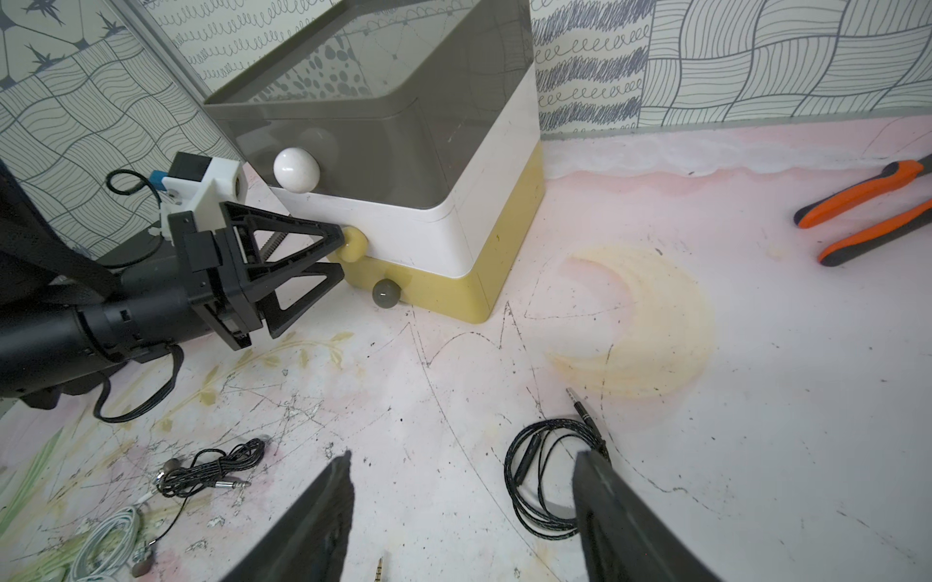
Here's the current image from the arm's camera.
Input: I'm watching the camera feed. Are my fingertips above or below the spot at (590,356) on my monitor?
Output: The fingertips appear below the spot at (590,356) in the image.
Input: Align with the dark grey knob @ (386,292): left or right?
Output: Confirmed: left.
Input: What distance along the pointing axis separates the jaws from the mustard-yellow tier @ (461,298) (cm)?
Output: 19.8 cm.
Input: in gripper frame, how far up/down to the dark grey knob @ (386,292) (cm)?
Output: Go 6.6 cm down.
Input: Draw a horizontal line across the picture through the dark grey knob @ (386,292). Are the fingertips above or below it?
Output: In the picture, the fingertips are below the dark grey knob @ (386,292).
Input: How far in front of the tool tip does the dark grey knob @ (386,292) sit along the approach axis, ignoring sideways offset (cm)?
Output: Looks like 22.8 cm.
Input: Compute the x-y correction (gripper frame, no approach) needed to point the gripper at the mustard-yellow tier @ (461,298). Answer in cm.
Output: Shift 0.3 cm left and 5.5 cm down.
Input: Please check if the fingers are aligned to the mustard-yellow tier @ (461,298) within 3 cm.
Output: No.
